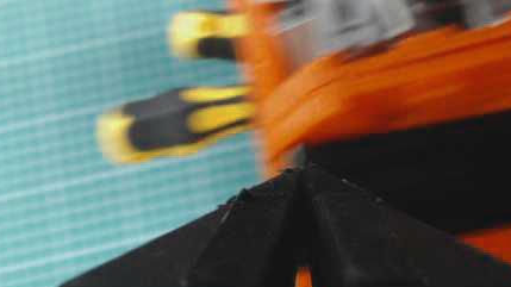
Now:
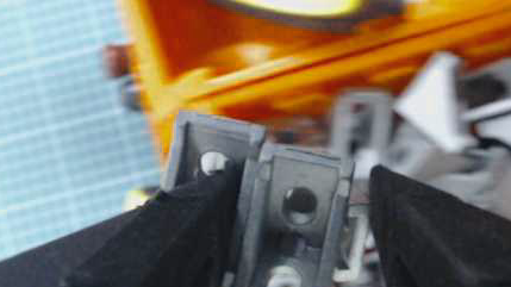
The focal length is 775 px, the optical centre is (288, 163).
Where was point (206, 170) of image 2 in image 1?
moved
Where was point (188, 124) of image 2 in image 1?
moved
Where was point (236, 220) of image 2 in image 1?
moved
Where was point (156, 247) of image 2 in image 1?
on the gripper
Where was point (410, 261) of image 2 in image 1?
on the gripper
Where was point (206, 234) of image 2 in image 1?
on the gripper
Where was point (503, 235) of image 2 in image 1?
on the gripper
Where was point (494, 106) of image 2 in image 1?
out of view
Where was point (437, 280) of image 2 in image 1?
on the gripper
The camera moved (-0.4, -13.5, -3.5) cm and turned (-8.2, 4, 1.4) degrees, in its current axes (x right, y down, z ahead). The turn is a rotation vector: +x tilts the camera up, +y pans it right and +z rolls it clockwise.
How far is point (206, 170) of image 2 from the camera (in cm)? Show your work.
In image 1: it moved, so can't triangulate
Depth by eye: about 15.5 cm
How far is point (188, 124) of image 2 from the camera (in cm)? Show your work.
In image 1: it moved, so can't triangulate
Depth by eye: about 15.3 cm
